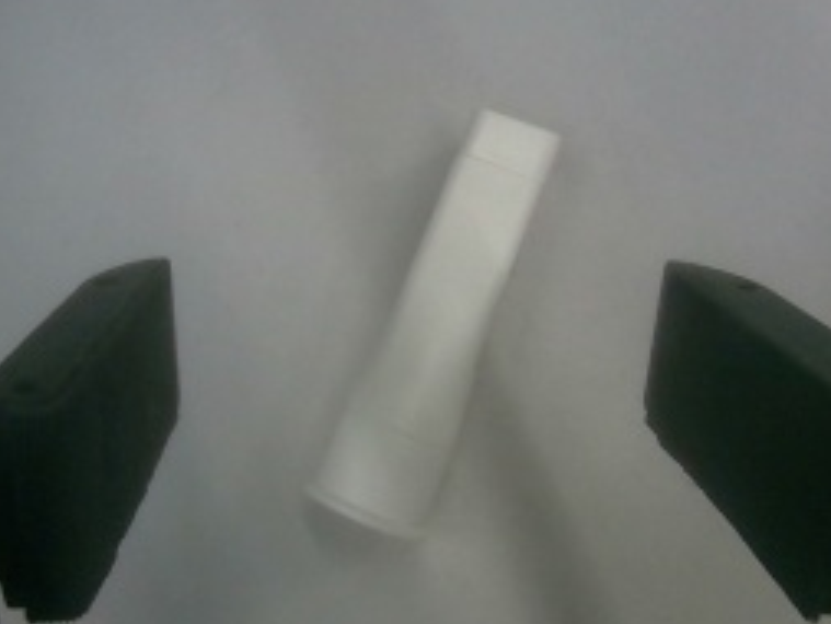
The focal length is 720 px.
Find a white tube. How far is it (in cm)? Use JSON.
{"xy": [441, 336], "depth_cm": 14.5}
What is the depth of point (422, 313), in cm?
14.7
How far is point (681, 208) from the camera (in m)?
0.169
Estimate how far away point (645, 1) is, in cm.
18.0
